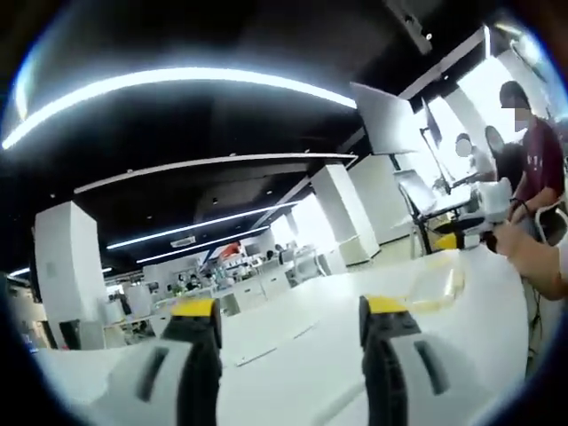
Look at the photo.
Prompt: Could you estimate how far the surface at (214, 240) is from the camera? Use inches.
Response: 216.1 in

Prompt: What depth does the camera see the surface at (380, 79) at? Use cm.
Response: 232.8 cm

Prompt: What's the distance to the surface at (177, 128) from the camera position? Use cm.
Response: 198.9 cm

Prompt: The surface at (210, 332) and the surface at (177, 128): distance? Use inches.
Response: 104.6 in

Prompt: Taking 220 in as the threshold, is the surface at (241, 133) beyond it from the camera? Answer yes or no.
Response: no

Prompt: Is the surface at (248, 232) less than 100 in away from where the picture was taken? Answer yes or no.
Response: no

